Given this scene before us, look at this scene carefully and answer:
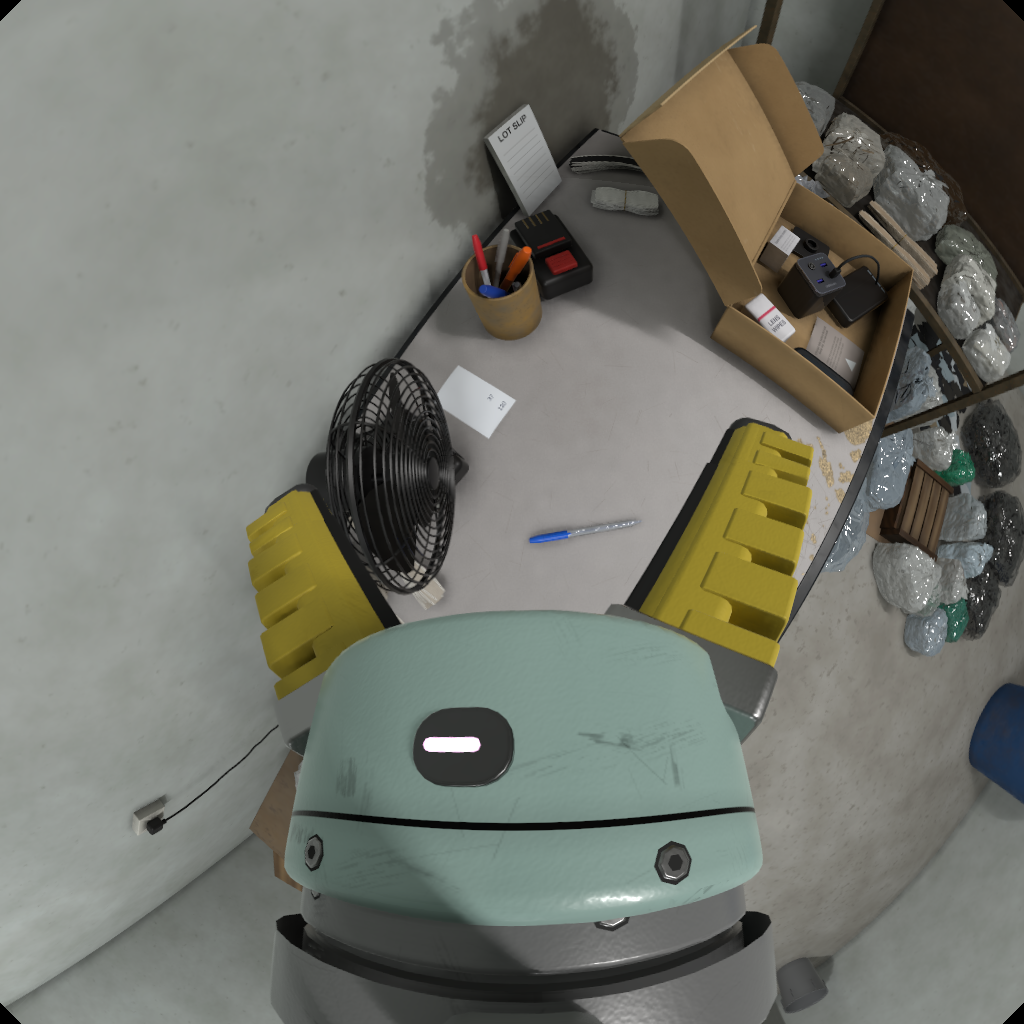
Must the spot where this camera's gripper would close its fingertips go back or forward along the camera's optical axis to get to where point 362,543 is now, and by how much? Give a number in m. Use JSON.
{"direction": "forward", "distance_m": 0.177}

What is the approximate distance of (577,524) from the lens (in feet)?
1.722

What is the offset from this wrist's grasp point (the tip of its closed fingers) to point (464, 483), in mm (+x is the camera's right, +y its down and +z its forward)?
(-64, -31, 433)

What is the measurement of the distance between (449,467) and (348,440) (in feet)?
0.543

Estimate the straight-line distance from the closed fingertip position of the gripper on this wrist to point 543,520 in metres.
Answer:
0.416

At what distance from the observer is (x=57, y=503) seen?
0.228 meters

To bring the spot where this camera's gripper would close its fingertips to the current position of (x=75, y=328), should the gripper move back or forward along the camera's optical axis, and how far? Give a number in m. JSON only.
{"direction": "forward", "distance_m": 0.061}

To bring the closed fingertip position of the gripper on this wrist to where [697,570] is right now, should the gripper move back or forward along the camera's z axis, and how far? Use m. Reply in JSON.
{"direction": "back", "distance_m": 0.052}

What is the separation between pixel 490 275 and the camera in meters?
0.507

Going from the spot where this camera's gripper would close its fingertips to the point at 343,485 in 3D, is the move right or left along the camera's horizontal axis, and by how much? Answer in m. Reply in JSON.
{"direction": "left", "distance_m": 0.145}

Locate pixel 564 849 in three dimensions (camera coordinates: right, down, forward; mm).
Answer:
(4, 28, 27)

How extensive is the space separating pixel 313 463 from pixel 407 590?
0.152 meters

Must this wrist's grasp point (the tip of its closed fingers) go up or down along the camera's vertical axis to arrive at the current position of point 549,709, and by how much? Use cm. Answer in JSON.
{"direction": "down", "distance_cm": 2.4}

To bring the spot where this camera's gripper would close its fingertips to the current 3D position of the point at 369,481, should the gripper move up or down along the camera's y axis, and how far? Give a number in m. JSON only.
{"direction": "up", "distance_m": 0.023}

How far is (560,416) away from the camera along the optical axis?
1.758 ft

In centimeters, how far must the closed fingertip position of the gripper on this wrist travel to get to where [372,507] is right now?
24.1

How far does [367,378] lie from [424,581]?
0.601 feet

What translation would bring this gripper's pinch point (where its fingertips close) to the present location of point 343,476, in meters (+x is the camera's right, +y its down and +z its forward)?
(-0.145, -0.025, 0.225)

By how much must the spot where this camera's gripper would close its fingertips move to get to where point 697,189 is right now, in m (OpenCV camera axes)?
(0.162, -0.281, 0.161)

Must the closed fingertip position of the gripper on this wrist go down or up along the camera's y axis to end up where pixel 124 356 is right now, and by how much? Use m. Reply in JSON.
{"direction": "up", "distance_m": 0.125}
